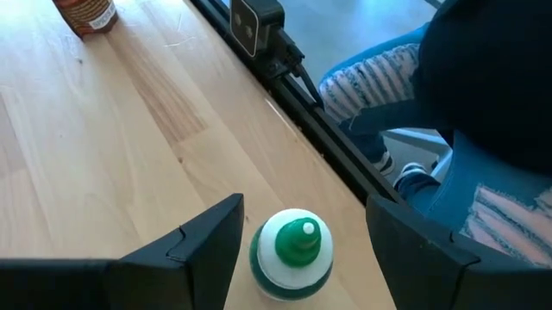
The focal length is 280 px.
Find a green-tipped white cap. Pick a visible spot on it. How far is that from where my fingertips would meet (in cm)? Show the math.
Where the fingertips would meet: at (304, 206), depth ≈ 11.0 cm
Green-tipped white cap: at (293, 250), depth ≈ 9.1 cm
Forward = object depth - fingertip depth = 9.1 - 11.0 = -1.9 cm
Right of the fingertips ≈ -0.5 cm
Down from the fingertips ≈ 1.1 cm
Straight-line distance = sqrt(forward^2 + right^2 + down^2) = sqrt((-1.9)^2 + (-0.5)^2 + 1.1^2) = 2.3 cm
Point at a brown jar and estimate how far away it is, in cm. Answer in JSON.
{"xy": [86, 13], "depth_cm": 25.1}
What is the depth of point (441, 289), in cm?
6.4
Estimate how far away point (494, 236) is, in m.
0.453
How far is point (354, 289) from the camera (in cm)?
18.1
